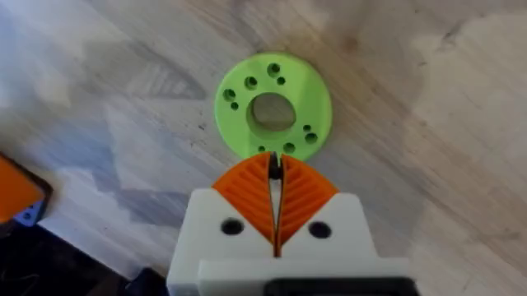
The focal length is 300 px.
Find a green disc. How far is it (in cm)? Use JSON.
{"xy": [273, 72], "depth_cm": 21.8}
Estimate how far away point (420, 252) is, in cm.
28.3
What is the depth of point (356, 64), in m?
0.220
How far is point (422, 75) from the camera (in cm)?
21.5
